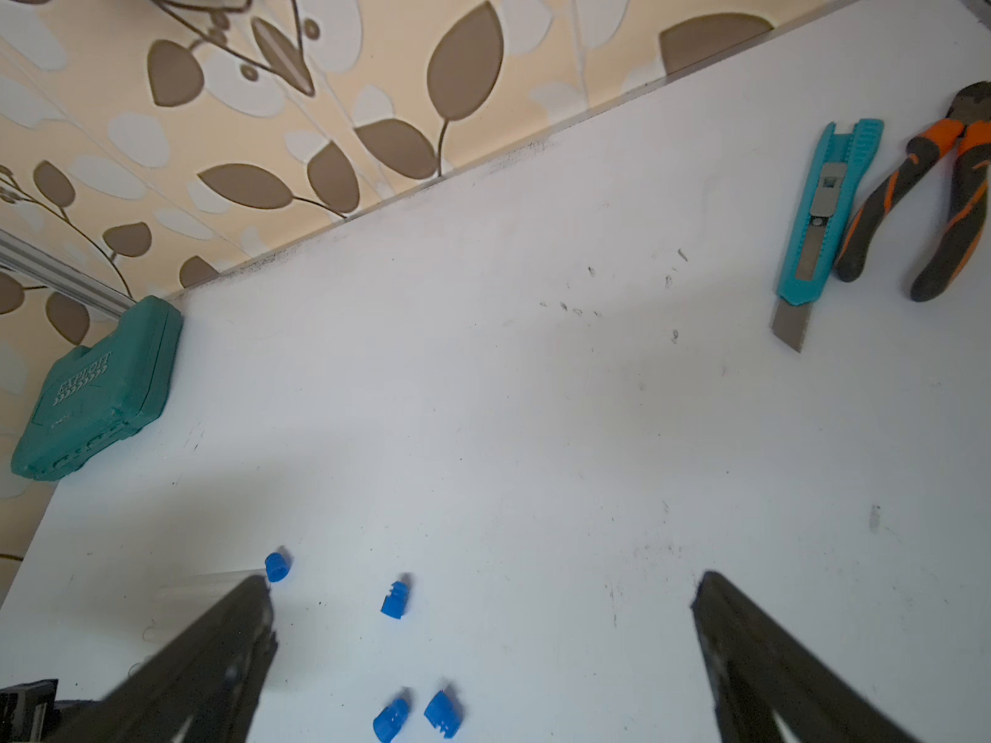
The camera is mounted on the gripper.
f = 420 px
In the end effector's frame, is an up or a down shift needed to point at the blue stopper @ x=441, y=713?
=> You'd move down.
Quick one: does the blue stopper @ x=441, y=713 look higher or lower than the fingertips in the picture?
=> The blue stopper @ x=441, y=713 is lower in the picture.
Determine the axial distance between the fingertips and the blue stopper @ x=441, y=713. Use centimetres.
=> The blue stopper @ x=441, y=713: 7.8 cm.
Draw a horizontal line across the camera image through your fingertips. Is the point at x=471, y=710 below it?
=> Yes.
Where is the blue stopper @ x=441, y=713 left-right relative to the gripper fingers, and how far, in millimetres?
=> 21 mm left or so.
